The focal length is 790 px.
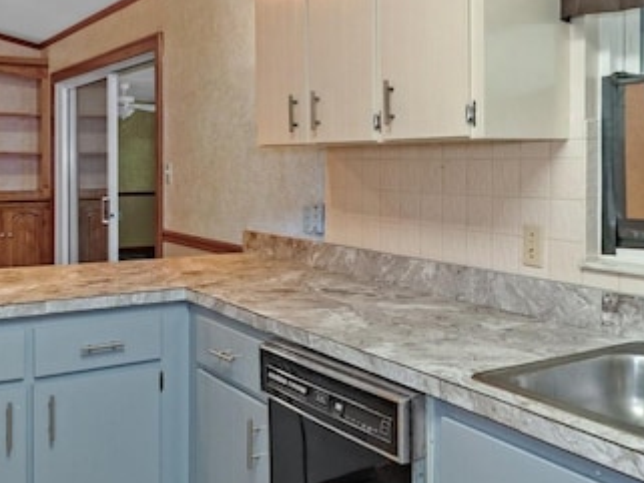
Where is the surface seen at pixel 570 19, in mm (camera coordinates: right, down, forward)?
(644, -577, 2030)

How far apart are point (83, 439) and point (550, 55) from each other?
1.79 meters

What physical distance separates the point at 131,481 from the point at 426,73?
62.9 inches

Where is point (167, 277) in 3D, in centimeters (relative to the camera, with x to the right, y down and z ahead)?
(-54, 13, 275)

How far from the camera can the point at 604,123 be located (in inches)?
79.9

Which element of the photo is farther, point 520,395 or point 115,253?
point 115,253

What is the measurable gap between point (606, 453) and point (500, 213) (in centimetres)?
110

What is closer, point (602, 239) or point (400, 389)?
point (400, 389)

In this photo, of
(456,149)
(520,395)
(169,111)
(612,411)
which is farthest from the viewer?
(169,111)

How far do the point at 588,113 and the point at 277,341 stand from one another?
3.30ft

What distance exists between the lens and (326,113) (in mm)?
2450

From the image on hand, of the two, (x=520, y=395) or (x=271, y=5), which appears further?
(x=271, y=5)

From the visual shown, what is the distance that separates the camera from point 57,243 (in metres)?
6.35

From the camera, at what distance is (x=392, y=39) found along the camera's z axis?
215cm

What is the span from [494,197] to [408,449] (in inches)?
35.9

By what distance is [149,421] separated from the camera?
2572mm

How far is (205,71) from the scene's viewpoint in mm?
3787

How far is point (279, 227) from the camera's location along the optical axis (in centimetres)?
330

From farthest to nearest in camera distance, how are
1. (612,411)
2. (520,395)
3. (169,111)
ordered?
(169,111), (612,411), (520,395)

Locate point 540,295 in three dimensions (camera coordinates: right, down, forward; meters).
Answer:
(0.58, 0.14, 2.10)

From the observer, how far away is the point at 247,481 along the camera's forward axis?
7.46 ft

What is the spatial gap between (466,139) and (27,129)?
5.58 meters

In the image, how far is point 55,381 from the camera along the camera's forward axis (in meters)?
2.40
